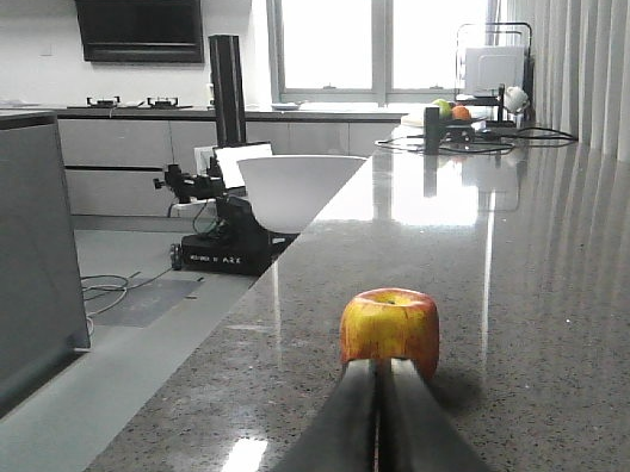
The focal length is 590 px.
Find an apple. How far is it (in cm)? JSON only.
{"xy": [391, 330], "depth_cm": 36.0}
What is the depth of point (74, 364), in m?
2.306
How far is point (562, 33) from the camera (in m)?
2.360
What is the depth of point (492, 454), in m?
0.325
